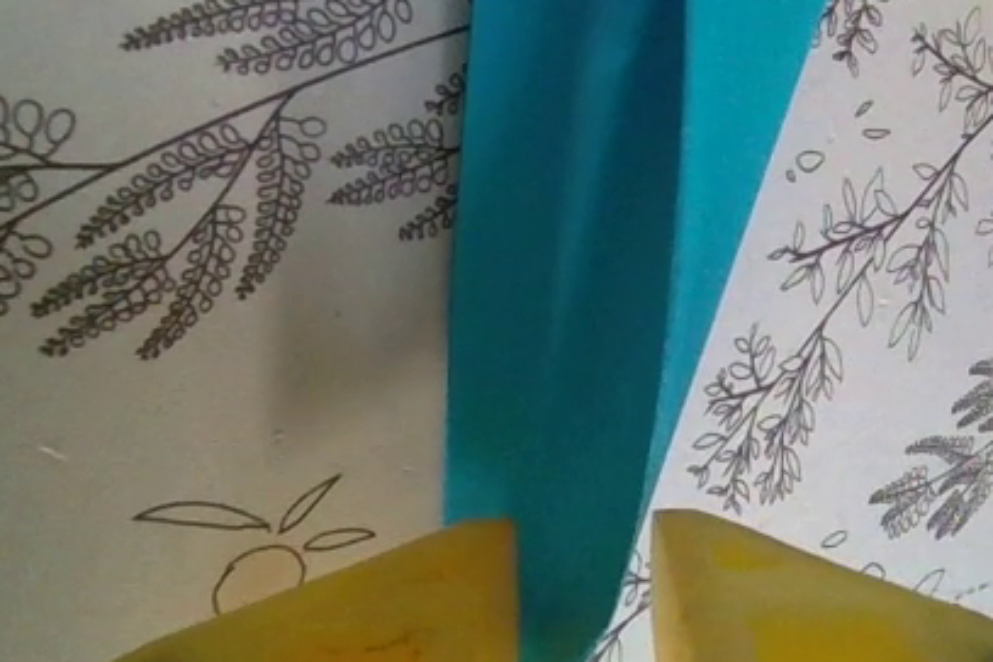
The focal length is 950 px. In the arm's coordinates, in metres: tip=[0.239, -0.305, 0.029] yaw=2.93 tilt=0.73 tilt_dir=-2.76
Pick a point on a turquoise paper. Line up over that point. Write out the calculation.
Turquoise paper: at (634, 71)
Where the gripper would land: (572, 552)
Gap right in the picture ≈ 0.009 m
Gap up in the picture ≈ 0.049 m
Picture right, in the arm's axes = (cos(yaw), sin(yaw)) = (cos(2.93), sin(2.93)) = (-0.978, 0.210)
Picture up, in the arm's axes = (-sin(yaw), cos(yaw)) = (-0.210, -0.978)
Move = gap right × picture right + gap up × picture up = 0.009 × (-0.978, 0.210) + 0.049 × (-0.210, -0.978) = (-0.019, -0.046) m
Goal = tip + move = (0.239, -0.305) + (-0.019, -0.046) = (0.220, -0.351) m
Distance to move = √((-0.019)² + (-0.046)²) = 0.050 m
Already lined up (within 0.02 m)? 0.050 ≥ 0.02, so no
